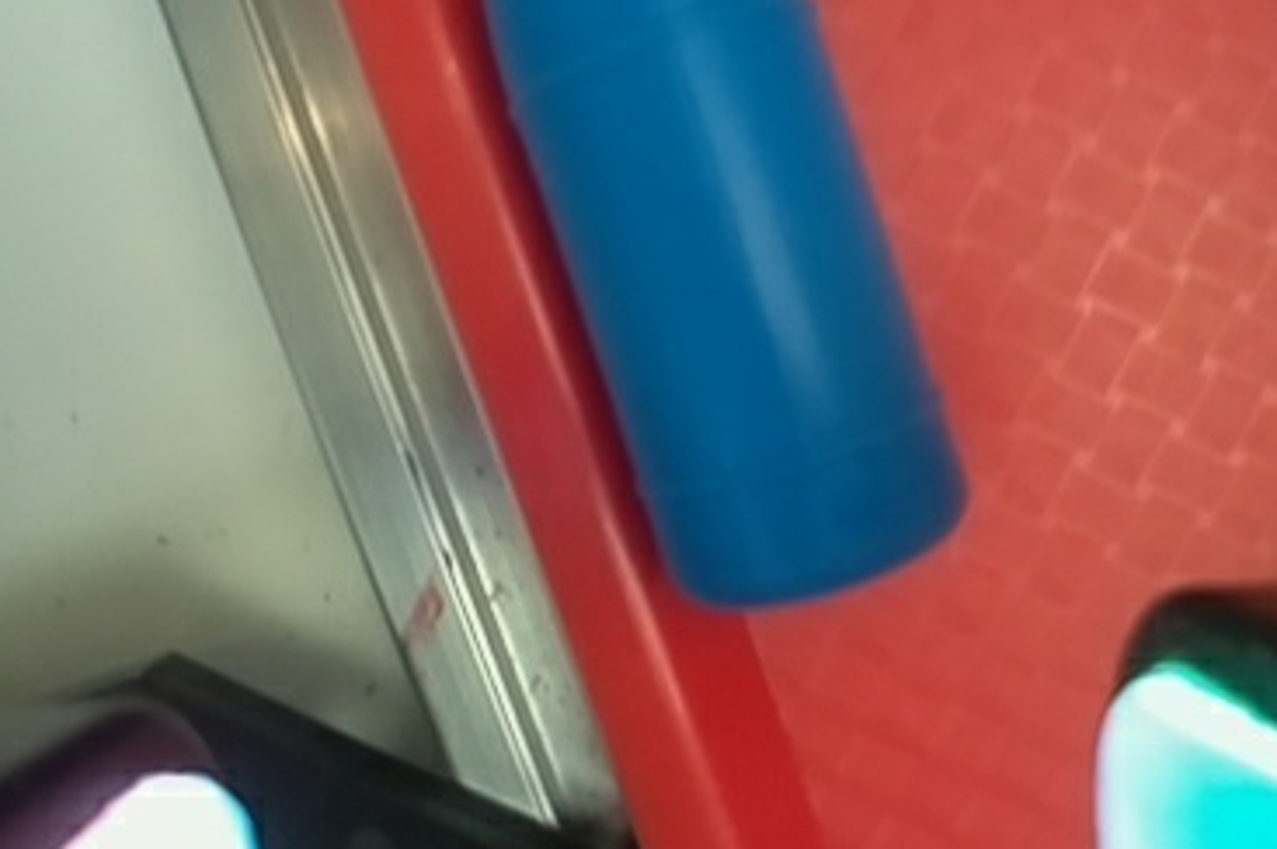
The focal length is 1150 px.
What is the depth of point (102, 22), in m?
0.15
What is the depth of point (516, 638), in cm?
13.4
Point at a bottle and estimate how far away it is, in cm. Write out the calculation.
Pixel: (673, 92)
Endpoints: (508, 99), (810, 2)
Size in pixels = √((810 − 508)² + (99 − 2)²) = 317 px
Real size ≈ 3.2 cm
Distance = focal length × real size / size in pixels = 1150 × 3.2 / 317 = 11.6 cm
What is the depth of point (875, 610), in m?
0.14
